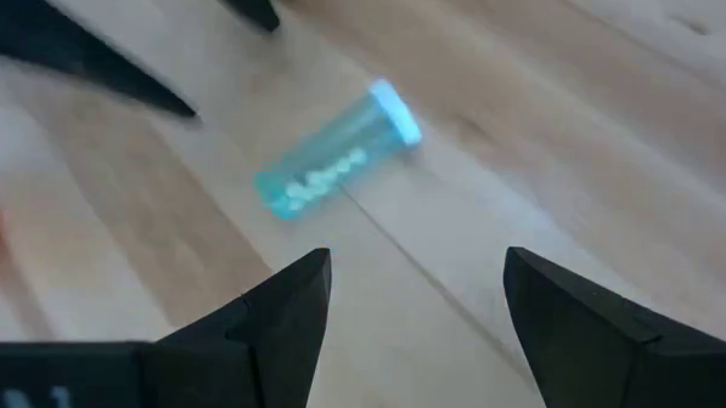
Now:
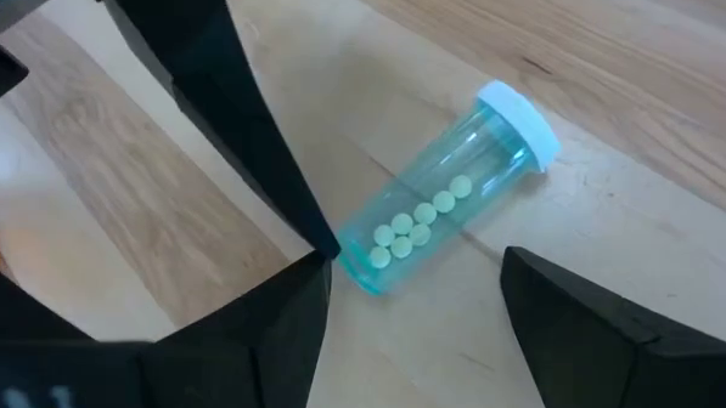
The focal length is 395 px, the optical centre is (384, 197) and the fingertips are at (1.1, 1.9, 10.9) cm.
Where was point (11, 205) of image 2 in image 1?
[15, 184]
